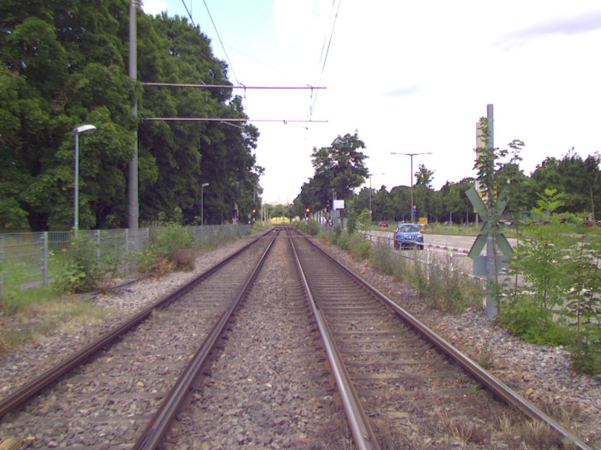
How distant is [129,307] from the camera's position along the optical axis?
11415mm

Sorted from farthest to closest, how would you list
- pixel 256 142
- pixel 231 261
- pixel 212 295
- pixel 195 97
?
1. pixel 256 142
2. pixel 195 97
3. pixel 231 261
4. pixel 212 295

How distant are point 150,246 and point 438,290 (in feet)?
32.5

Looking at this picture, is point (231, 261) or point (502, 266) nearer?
point (502, 266)

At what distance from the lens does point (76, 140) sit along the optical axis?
1917cm

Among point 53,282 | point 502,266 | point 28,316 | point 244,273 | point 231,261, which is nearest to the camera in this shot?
point 28,316

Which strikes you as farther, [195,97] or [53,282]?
[195,97]

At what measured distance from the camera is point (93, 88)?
2178cm

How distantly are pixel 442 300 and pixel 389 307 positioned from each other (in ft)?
3.21

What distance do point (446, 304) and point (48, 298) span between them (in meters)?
6.94

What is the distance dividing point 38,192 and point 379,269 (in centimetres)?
1220

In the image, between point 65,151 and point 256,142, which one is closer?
point 65,151

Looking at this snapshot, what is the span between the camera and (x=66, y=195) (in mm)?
21805

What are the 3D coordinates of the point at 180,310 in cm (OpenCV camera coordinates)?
(-229, 156, 1118)

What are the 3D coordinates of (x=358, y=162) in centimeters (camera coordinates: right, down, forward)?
(740, -767, 7451)

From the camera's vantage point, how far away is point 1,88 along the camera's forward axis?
19.1m

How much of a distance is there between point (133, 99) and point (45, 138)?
4376mm

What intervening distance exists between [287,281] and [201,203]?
3857cm

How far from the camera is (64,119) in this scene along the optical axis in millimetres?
21377

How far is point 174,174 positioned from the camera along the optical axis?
41.1 m

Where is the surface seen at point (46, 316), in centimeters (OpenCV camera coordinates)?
(-392, 136, 911)

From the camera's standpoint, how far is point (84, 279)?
40.5 feet

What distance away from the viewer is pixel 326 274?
18665 millimetres
